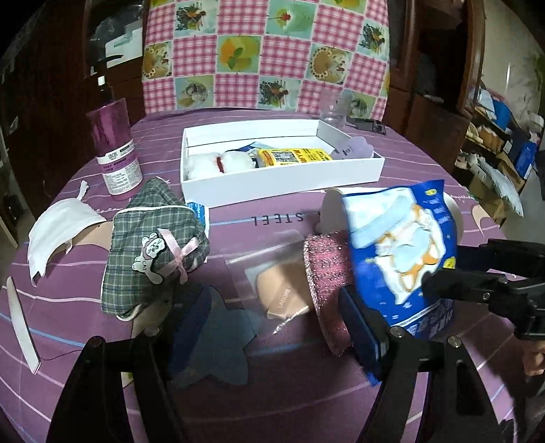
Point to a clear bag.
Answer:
(280, 294)

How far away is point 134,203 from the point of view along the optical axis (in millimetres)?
160

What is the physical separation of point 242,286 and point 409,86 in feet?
2.663

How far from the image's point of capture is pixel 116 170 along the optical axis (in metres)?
0.215

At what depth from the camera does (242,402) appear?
95 millimetres

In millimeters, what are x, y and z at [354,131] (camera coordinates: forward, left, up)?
(502, -215, 237)

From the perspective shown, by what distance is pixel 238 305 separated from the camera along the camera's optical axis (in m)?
0.148

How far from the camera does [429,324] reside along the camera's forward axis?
4.29 inches

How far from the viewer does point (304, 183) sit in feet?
0.824

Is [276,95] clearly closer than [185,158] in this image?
No

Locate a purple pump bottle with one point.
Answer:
(116, 146)

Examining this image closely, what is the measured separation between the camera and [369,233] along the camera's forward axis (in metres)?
0.106

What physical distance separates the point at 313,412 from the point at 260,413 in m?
0.033

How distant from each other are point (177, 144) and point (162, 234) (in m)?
0.321

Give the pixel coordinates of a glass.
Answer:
(334, 111)

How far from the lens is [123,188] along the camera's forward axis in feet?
0.766

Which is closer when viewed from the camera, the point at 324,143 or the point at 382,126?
the point at 324,143

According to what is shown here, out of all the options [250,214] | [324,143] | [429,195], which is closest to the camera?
[429,195]

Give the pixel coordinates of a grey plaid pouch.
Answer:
(153, 248)

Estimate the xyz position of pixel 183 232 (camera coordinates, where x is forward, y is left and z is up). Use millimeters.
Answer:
(139, 61, -7)

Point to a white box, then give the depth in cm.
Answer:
[283, 187], 24.5 cm

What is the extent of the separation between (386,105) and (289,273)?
28.12 inches

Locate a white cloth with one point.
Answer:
(58,223)
